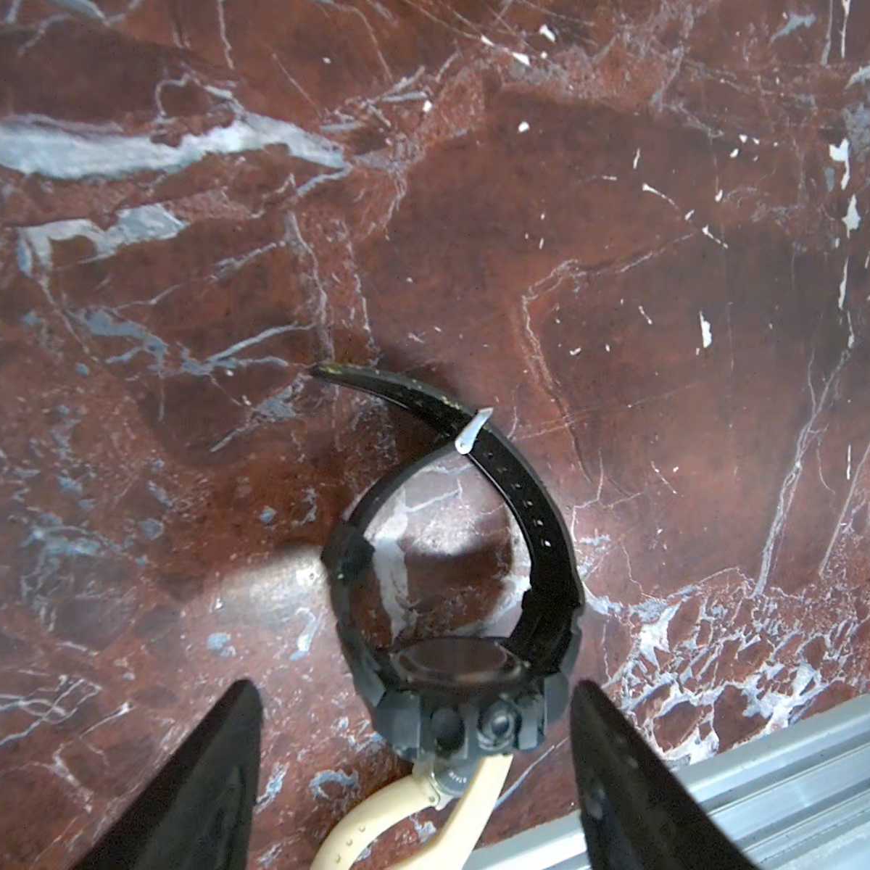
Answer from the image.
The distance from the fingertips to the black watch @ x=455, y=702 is 1 inch.
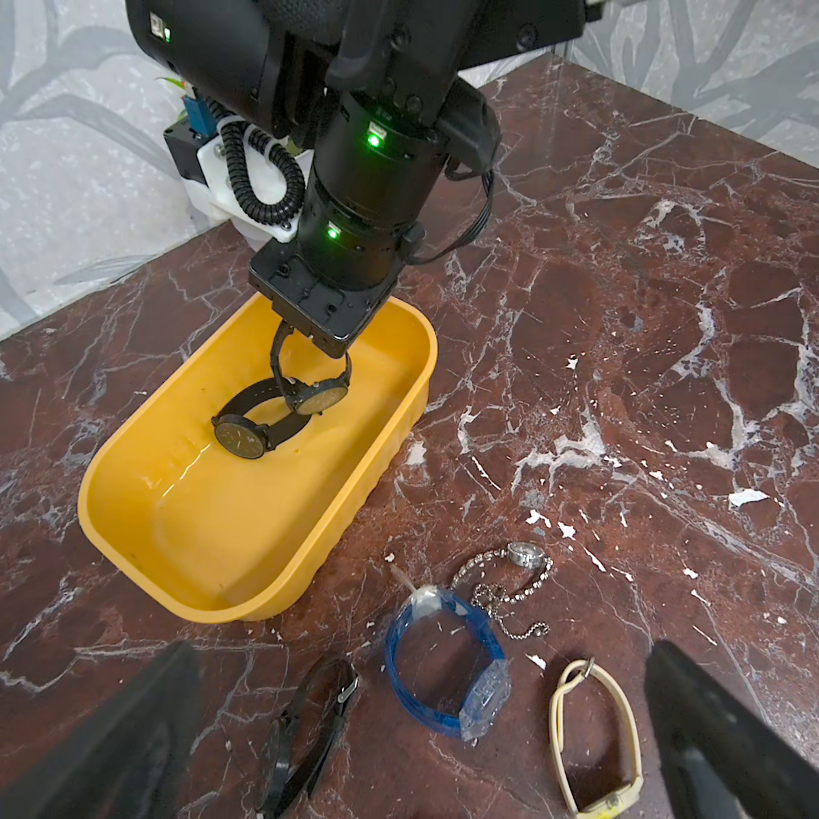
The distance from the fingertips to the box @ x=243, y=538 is 11 inches.
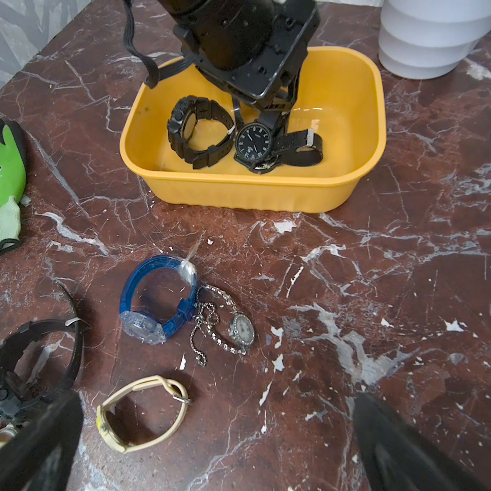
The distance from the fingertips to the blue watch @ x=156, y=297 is 8 inches.
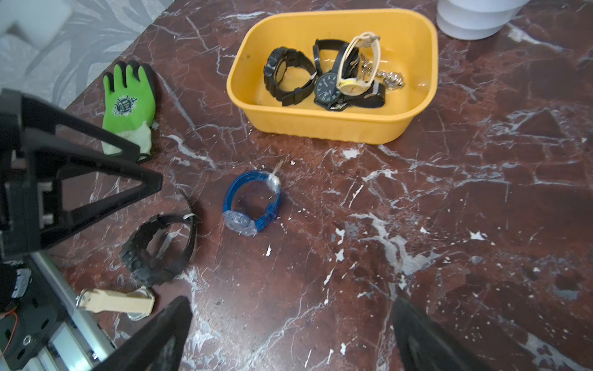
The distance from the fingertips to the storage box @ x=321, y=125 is 8 inches.
